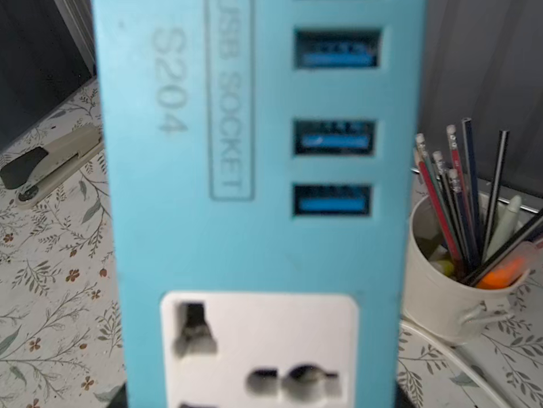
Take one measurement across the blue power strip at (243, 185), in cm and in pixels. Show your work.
Real size ≈ 4.4 cm
Endpoints: (111, 186), (409, 185)
Size in pixels = √((409 - 111)² + (186 - 185)²) = 298 px
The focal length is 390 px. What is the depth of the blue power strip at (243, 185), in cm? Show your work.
Distance = focal length × real size / size in pixels = 390 × 4.4 / 298 = 5.8 cm
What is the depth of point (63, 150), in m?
0.58
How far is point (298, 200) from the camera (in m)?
0.06
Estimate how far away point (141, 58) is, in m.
0.06
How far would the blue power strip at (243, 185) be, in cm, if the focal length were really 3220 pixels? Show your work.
Distance = focal length × real size / size in pixels = 3220 × 4.4 / 298 = 47.5 cm
